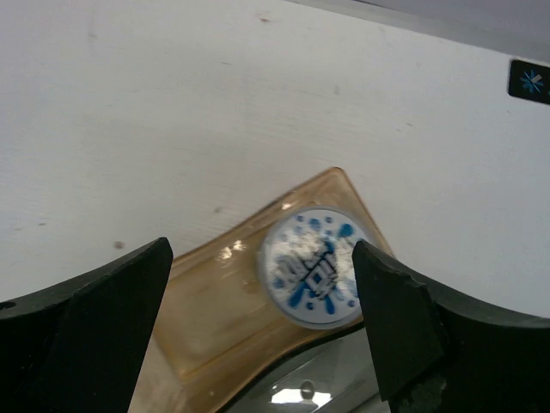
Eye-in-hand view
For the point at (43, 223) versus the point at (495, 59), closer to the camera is the point at (43, 223).
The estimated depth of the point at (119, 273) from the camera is 10.3 centimetres.
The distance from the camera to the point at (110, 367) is 9.7 centimetres.
